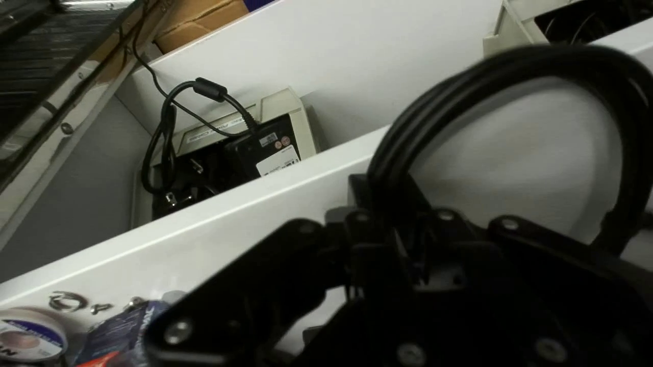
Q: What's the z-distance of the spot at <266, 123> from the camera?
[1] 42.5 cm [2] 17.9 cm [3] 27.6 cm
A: [1] 42.5 cm
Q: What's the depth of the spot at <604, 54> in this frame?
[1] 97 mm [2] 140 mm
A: [2] 140 mm
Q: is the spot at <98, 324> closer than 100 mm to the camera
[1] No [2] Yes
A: [1] No
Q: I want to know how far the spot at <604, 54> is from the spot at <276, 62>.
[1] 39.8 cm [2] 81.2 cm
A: [1] 39.8 cm
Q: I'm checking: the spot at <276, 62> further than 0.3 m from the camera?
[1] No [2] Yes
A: [2] Yes
